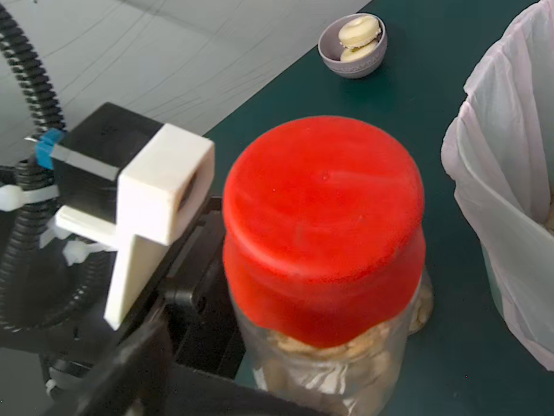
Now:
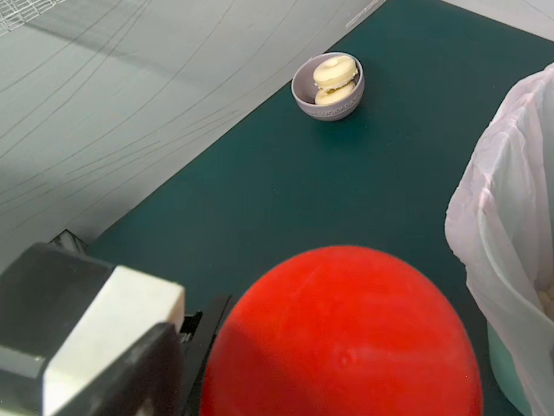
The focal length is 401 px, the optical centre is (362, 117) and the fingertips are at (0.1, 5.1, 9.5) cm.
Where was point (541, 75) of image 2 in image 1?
[532, 8]
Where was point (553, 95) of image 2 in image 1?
[543, 27]
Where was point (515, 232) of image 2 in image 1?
[502, 152]
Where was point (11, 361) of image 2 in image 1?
[97, 167]
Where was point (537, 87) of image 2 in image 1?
[526, 18]
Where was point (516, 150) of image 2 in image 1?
[501, 73]
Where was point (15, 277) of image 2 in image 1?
[95, 121]
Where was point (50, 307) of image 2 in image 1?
[121, 141]
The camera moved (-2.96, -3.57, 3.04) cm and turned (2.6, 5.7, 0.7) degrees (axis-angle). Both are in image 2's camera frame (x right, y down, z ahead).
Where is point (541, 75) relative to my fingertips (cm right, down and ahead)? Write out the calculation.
In image 1: (532, 8)
Lens distortion: small
With the camera's turn undone = (532, 8) rotated by (-2.6, -5.7, -0.7) degrees = (484, 29)
Disparity in x = 484 - 541 = -57 px
Pixels from centre = 484 - 362 = 122 px
Depth = (focal length * move right - pixels from centre * move ahead) / disparity = (401 * (-2.96) - 122 * 3.04) / (-57) = (-1186.96 - 370.88) / (-57) = -1557.84 / (-57) = 27.3 cm
Right of the camera: about 12.2 cm
Down from the camera: about -2.7 cm
From the fingertips = (right, down, depth) - fingertips = (12.2, -2.7, 27.3) - (0.1, 5.1, 9.5) = (12.1, -7.8, 17.8) cm
Would closing now pinch that exact spot? no
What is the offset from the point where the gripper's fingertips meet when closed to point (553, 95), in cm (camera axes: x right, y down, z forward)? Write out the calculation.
In image 1: (543, 27)
Lens distortion: small
With the camera's turn undone = (543, 27) rotated by (-2.6, -5.7, -0.7) degrees = (495, 47)
Disparity in x = 495 - 553 = -58 px
Pixels from centre = 495 - 362 = 133 px
Depth = (focal length * move right - pixels from centre * move ahead) / disparity = (401 * (-2.96) - 133 * 3.04) / (-58) = (-1186.96 - 404.32) / (-58) = -1591.28 / (-58) = 27.4 cm
Right of the camera = (x - centre x) * depth / focal length = (553 - 362) * 27.4 / 401 = 13.1 cm
Down from the camera = (y - centre y) * depth / focal length = (95 - 117) * 27.4 / 401 = -1.5 cm
From the fingertips = (right, down, depth) - fingertips = (13.1, -1.5, 27.4) - (0.1, 5.1, 9.5) = (13.0, -6.6, 17.9) cm
Would closing now pinch that exact spot? no
